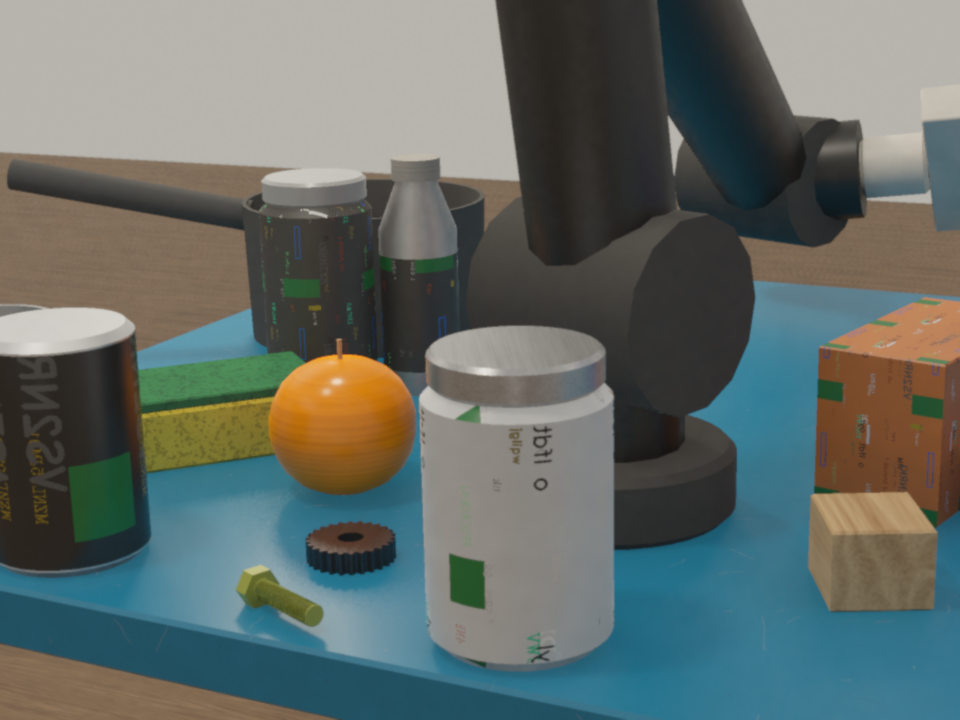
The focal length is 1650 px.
Q1. What's the camera depth reading for the jar at column 318, row 263? I need it in m. Leave out the unit.
A1. 0.970

Q2. Need depth of the bolt at column 276, row 596 from the camera. I need it in m. Leave out the unit.
A2. 0.694

Q3. the depth at the sponge at column 210, row 410? I need it in m. Leave out the unit.
A3. 0.888

Q4. How far does the can at column 70, row 443 lie from the point of view of this shot? I need it in m. Leave out the unit.
A4. 0.729

Q5. Identify whichever of the spot at column 285, row 284 and the spot at column 648, row 226 lies farther from the camera.
A5. spot at column 285, row 284

Q6. Give me the depth of the spot at column 342, row 188. I need it in m. Leave out the unit.
A6. 0.967

Q7. Along the viewing direction, how far away is the spot at column 887, row 157? I need it in m. Leave out the unit.
A7. 1.189

Q8. Which one is more in the foreground, the spot at column 495, row 525 or the spot at column 37, row 346?
A8. spot at column 495, row 525

